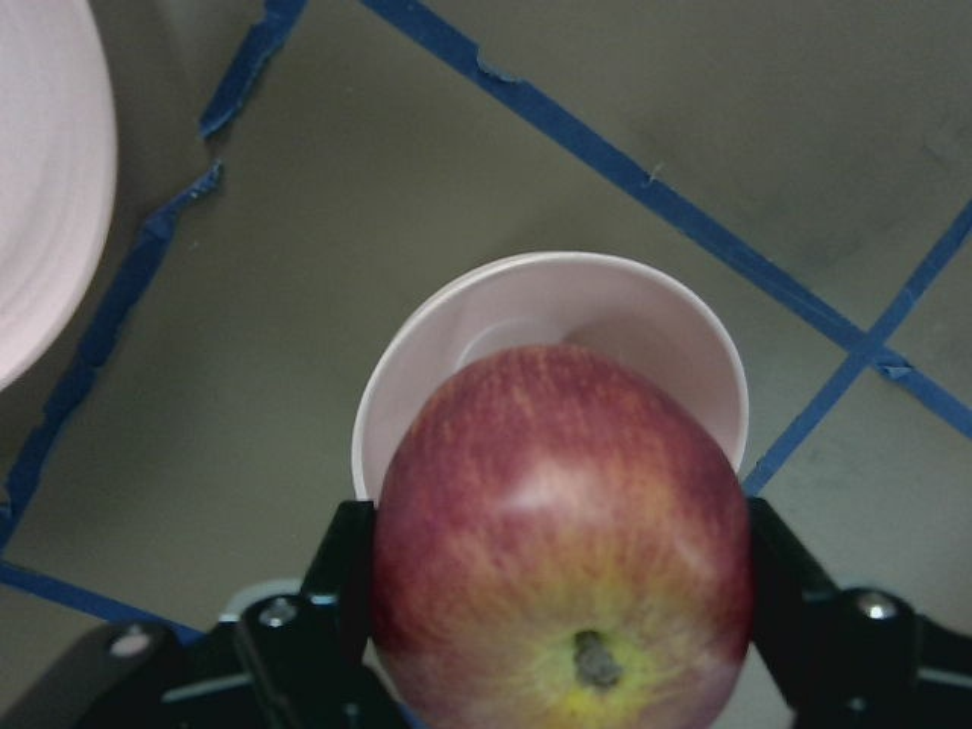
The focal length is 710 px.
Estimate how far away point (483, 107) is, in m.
0.225
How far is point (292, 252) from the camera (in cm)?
23.1
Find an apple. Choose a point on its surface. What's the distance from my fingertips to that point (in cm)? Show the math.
Where the fingertips would meet: at (549, 534), depth: about 15.9 cm
Apple: at (565, 577), depth: about 10.8 cm
Forward = object depth - fingertip depth = 10.8 - 15.9 = -5.1 cm
Right of the fingertips: about -0.1 cm
Down from the fingertips: about -0.6 cm
Total distance = sqrt(forward^2 + right^2 + down^2) = sqrt((-5.1)^2 + (-0.1)^2 + (-0.6)^2) = 5.1 cm
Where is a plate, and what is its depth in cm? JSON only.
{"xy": [58, 140], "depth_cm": 19.7}
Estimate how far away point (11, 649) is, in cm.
26.5
